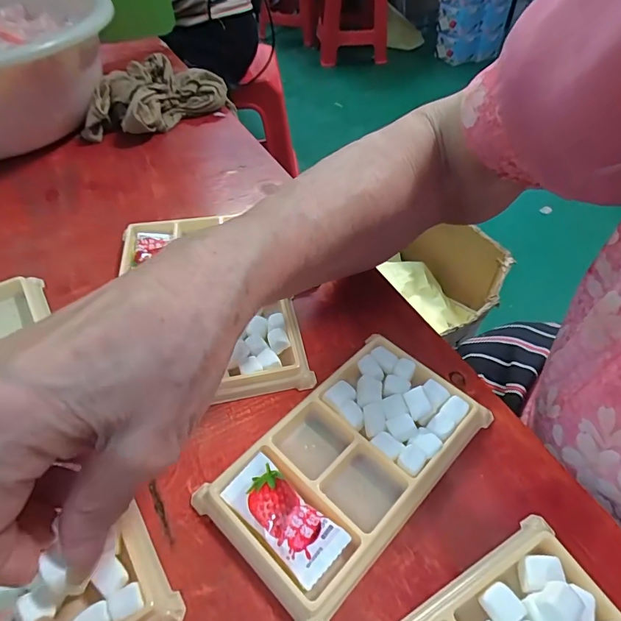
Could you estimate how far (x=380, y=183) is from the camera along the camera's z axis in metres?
0.240

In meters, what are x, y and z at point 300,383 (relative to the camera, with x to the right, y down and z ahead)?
(-0.006, 0.041, 0.250)

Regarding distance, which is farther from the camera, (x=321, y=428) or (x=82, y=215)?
(x=82, y=215)

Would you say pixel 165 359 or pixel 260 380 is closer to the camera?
pixel 165 359

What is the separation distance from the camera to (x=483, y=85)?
0.789 ft

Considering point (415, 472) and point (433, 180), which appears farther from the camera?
point (433, 180)

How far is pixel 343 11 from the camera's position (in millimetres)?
2243

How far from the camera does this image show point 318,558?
186 millimetres

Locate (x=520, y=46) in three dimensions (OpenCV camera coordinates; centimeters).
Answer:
(10.4, -13.1, 22.0)

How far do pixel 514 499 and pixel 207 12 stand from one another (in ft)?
3.460

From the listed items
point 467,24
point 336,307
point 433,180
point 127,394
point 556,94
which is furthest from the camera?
point 467,24

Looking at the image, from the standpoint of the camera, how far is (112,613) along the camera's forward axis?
17.1cm

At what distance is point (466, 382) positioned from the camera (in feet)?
0.831

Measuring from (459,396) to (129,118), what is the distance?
385 mm

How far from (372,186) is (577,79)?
0.326ft

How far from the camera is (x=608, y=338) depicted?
0.230 metres

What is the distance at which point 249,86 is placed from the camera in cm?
107.0

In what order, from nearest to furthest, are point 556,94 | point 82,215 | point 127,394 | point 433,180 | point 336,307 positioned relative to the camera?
1. point 127,394
2. point 556,94
3. point 433,180
4. point 336,307
5. point 82,215

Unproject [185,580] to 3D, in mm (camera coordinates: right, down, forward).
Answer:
(-53, 115, 189)

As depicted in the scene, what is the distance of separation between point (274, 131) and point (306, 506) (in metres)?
1.211

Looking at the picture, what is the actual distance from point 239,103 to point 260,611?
3.672 feet

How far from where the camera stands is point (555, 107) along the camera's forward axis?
0.205 m

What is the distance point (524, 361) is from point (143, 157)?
40.7cm
